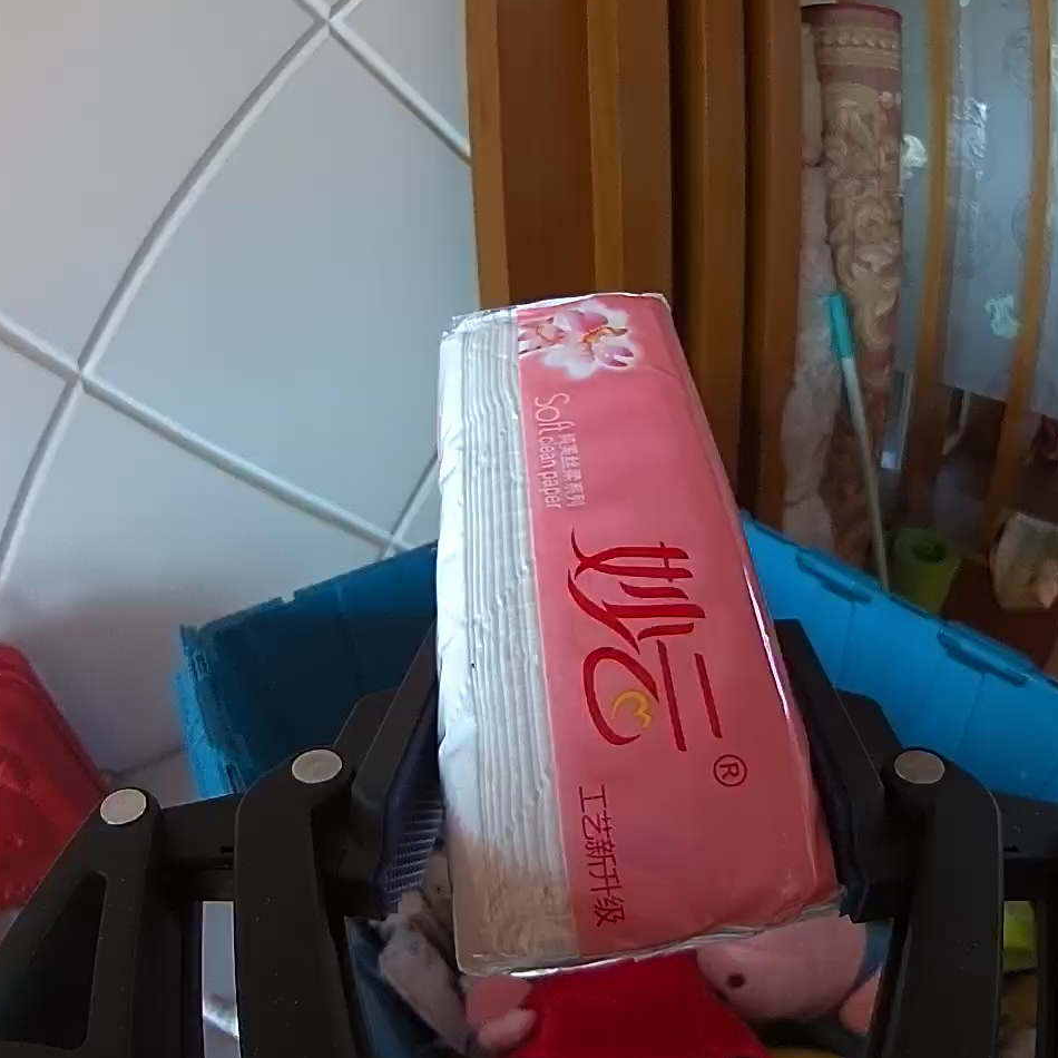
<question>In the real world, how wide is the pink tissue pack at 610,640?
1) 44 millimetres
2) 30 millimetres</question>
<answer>1</answer>
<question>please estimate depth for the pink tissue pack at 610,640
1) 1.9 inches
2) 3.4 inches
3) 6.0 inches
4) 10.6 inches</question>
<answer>2</answer>
